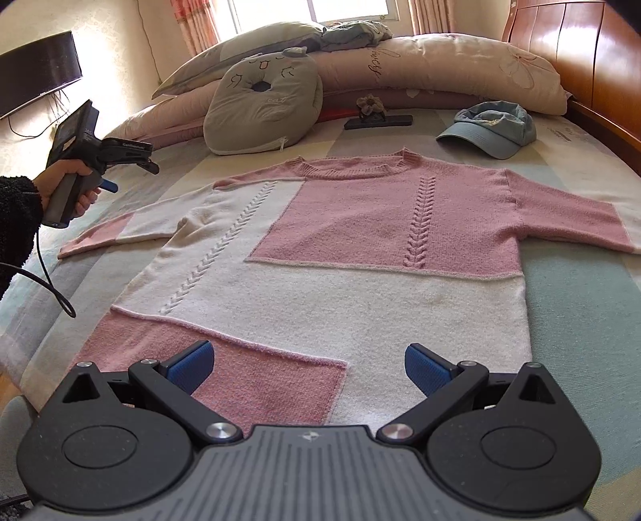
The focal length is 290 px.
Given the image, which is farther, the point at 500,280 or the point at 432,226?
the point at 432,226

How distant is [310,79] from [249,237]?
50.0 cm

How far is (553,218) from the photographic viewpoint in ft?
0.872

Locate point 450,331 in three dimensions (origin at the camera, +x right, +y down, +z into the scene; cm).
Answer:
(10.7, 4.3, 20.8)

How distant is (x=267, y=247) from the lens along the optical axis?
1.093 ft

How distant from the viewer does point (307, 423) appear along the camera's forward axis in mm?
180

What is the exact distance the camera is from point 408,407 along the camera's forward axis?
17.5 centimetres

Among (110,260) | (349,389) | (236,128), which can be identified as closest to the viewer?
(349,389)

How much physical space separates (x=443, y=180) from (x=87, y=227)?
77.7 centimetres

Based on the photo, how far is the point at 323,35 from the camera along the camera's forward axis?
2.193 feet

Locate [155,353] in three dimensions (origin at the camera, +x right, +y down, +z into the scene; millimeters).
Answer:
(-145, 73, 247)

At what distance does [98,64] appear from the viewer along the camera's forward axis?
4.512 feet

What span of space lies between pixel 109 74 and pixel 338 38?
80.51 inches

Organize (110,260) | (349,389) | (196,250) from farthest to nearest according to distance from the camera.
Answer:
1. (110,260)
2. (196,250)
3. (349,389)

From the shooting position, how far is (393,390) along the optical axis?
0.611ft

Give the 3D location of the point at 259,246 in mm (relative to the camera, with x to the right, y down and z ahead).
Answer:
(-59, -33, 340)

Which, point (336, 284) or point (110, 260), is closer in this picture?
point (336, 284)

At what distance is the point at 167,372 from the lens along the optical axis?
3.70 inches

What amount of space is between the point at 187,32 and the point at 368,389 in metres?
3.042

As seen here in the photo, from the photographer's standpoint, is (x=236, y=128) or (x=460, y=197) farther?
(x=236, y=128)

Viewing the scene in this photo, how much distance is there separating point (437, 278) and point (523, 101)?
737 mm

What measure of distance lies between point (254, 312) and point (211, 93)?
86.6cm

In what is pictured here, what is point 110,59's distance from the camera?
1.477 m
